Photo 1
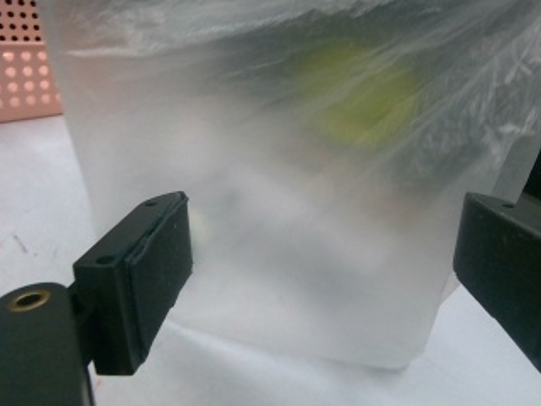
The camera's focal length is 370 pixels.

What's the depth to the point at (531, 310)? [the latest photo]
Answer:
around 71 mm
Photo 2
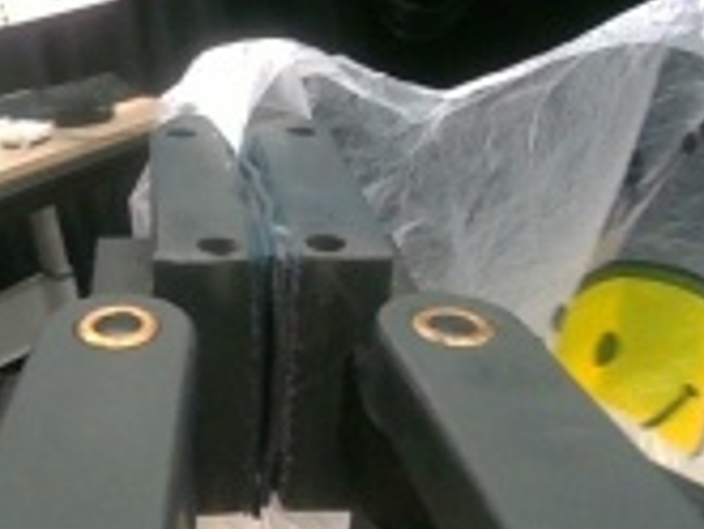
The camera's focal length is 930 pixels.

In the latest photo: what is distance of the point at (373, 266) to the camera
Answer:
around 92 mm
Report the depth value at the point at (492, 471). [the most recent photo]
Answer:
around 66 mm
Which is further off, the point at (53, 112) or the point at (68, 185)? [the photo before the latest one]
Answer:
the point at (53, 112)
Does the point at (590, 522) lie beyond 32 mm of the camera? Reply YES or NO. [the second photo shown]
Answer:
YES
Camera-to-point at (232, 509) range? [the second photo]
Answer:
around 95 mm
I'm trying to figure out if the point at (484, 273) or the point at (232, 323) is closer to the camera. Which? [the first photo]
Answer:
the point at (484, 273)
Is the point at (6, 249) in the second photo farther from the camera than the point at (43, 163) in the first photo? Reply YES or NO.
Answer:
YES
